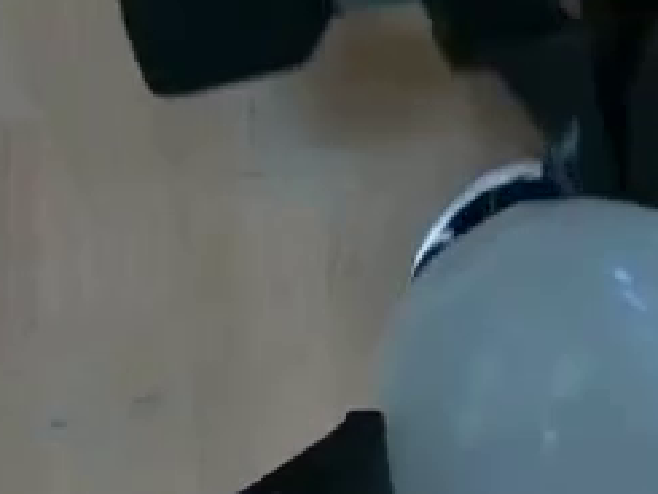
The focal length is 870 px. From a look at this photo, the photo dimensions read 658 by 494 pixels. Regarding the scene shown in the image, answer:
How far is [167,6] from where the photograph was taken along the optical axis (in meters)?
0.180

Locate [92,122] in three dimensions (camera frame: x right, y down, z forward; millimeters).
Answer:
(-66, -36, 272)

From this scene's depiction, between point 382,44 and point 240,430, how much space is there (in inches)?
4.71

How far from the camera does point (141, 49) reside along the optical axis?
182 mm

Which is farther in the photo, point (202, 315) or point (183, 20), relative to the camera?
point (202, 315)

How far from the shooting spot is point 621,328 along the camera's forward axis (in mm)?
95

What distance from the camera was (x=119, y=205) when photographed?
0.888ft

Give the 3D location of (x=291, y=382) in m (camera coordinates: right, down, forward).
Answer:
(-0.010, 0.040, 0.261)

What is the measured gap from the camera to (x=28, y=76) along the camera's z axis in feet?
0.905

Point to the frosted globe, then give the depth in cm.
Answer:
(578, 444), 9.5 cm

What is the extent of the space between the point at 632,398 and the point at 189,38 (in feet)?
0.394

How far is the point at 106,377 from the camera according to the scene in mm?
273

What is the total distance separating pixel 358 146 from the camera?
0.838ft

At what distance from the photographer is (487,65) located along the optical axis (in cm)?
18.2

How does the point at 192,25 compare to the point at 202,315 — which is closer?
the point at 192,25

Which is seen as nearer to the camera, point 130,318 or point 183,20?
point 183,20

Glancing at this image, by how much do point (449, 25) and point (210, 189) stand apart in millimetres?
106

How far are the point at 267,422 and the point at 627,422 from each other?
0.589ft
